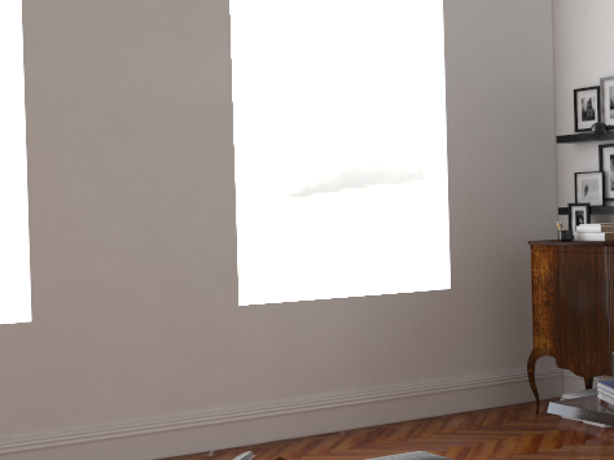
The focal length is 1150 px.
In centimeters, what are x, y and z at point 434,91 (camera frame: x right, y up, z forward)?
(91, 99, 813)

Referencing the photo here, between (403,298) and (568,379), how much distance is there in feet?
5.17

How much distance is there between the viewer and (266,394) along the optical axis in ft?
24.1

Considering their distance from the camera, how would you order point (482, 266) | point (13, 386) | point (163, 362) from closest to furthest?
point (13, 386) < point (163, 362) < point (482, 266)

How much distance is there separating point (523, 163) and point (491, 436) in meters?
2.18

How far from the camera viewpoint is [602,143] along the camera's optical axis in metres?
8.07

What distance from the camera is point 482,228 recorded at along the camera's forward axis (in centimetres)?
818

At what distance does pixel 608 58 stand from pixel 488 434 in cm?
280

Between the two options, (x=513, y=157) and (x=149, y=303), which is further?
(x=513, y=157)

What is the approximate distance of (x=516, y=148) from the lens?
328 inches

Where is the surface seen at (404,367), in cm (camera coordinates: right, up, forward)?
(67, -94, 786)

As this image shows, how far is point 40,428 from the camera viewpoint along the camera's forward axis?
6.67m

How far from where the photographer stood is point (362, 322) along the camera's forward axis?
7.69 m

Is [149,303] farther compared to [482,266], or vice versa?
[482,266]

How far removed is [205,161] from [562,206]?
9.41ft

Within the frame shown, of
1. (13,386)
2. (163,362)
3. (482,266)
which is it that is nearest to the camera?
(13,386)

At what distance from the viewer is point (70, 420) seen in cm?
675

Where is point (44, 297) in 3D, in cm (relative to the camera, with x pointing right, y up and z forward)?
(-147, -38, 668)

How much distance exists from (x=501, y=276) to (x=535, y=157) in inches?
36.8

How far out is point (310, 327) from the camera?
750cm

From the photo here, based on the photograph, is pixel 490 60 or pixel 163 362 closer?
pixel 163 362

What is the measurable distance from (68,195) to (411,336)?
8.36ft

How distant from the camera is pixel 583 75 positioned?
8.22 metres
